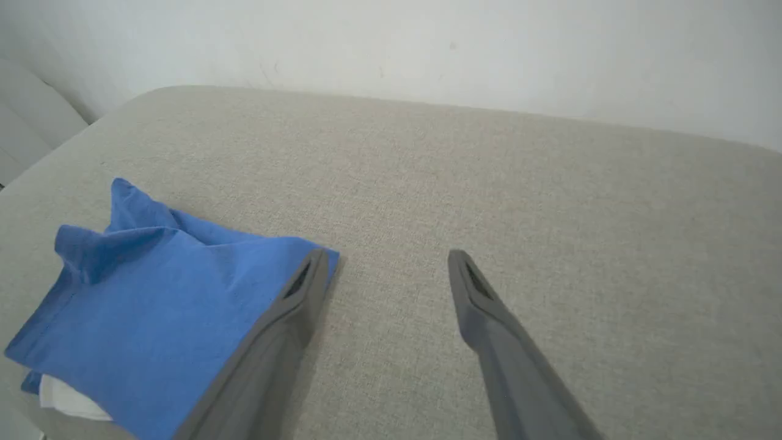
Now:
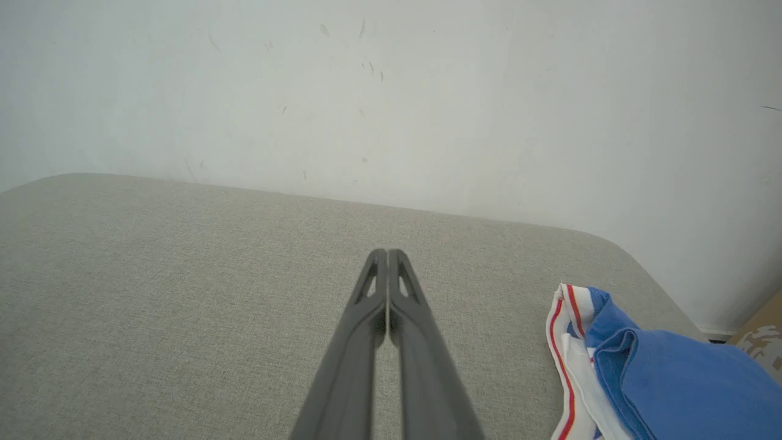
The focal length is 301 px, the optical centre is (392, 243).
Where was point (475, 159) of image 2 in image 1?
[612, 34]
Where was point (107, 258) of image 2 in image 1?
[188, 177]
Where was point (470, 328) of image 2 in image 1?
[576, 283]
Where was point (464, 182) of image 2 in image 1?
[590, 71]
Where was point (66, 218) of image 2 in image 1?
[154, 135]
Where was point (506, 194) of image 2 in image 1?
[651, 88]
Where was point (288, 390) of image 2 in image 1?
[348, 333]
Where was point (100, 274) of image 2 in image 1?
[182, 193]
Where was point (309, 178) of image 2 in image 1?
[387, 76]
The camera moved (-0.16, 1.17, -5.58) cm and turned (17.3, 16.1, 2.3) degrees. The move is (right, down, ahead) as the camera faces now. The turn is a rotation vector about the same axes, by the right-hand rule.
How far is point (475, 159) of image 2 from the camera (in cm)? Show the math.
In image 1: (612, 34)
Lens distortion: too large to triangulate
Estimated depth ≈ 55.0 cm
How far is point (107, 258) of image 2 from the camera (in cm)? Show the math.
In image 1: (188, 177)
Lens distortion: too large to triangulate
Estimated depth ≈ 31.2 cm
